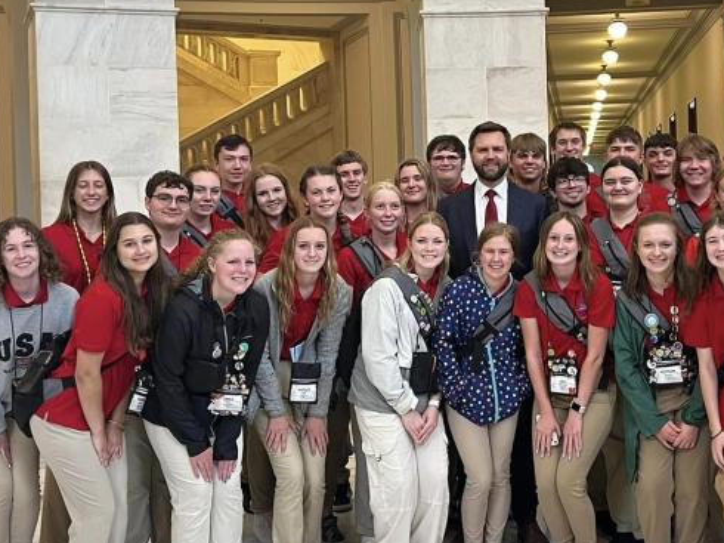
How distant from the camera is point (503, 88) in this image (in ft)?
29.2

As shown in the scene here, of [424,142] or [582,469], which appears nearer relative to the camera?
[582,469]

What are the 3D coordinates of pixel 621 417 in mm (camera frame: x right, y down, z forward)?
(1116, 630, 4803)

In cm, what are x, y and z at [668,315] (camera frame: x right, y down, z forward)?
(119, 18, 431)

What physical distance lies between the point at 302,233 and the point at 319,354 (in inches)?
21.1

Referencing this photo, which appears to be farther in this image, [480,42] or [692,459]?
[480,42]

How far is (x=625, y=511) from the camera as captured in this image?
4.93m

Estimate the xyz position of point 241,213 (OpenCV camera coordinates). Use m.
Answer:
(-0.61, -0.30, 5.87)

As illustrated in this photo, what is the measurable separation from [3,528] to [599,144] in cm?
4117

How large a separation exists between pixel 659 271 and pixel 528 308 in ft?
1.97

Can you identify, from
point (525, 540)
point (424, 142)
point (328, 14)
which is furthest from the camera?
point (328, 14)

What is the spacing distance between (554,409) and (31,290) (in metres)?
2.17

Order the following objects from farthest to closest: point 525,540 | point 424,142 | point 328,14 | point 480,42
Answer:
point 328,14
point 424,142
point 480,42
point 525,540

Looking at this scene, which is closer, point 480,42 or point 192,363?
point 192,363

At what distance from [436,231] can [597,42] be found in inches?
648

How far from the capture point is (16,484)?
4.72 meters

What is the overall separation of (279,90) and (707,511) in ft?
46.3

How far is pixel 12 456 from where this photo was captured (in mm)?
4710

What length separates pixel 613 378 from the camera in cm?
463

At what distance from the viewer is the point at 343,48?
632 inches

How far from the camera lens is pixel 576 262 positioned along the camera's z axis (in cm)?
457

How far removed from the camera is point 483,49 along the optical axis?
8.84 m

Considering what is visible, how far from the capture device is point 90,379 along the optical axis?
4.28 meters
